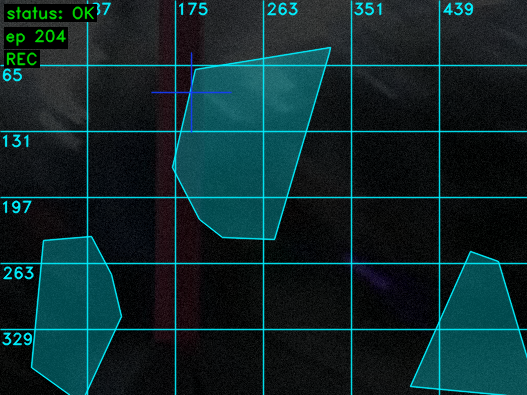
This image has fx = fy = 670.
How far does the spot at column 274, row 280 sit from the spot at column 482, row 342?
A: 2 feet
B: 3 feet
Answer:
B
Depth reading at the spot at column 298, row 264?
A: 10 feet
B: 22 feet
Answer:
A
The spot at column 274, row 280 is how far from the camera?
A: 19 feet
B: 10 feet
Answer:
B
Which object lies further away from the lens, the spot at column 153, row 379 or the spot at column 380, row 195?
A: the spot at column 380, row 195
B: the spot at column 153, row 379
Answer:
A
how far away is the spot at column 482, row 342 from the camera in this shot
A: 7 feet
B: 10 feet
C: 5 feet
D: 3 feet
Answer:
B
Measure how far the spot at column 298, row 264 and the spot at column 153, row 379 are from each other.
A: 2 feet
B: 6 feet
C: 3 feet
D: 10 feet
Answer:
D
